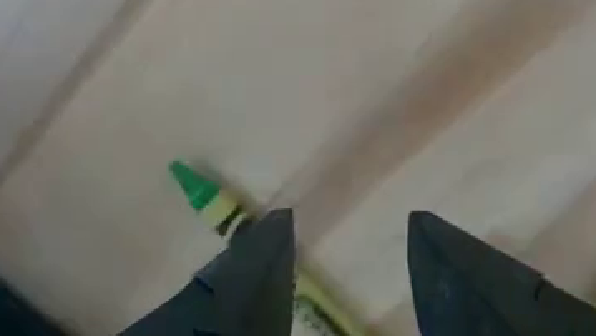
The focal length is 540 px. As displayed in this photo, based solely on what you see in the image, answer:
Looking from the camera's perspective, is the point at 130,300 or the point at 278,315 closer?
the point at 278,315

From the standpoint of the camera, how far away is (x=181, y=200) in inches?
5.70

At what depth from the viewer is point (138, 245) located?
6.02 inches

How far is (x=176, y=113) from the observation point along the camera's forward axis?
136 mm

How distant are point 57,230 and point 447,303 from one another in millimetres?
117

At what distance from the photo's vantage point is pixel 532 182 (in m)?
0.13

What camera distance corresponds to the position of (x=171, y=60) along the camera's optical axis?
130 mm

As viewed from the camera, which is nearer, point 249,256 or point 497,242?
point 249,256

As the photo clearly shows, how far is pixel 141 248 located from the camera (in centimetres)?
15.3

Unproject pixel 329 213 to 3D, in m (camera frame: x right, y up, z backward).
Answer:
(0.008, -0.012, -0.139)

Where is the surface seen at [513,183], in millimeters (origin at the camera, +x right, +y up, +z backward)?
(51, -4, -127)

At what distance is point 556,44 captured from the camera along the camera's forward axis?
11.4 cm

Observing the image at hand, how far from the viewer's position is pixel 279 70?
0.416 feet

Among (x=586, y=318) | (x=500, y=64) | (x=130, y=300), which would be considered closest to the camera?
(x=586, y=318)

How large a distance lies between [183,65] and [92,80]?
0.03 meters

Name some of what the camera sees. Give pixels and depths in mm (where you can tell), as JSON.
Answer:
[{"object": "green crayon", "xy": [296, 306]}, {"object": "worktop", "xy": [432, 20], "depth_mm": 116}]

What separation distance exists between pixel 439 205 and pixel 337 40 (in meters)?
0.05

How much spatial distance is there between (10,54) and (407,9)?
10.0 centimetres
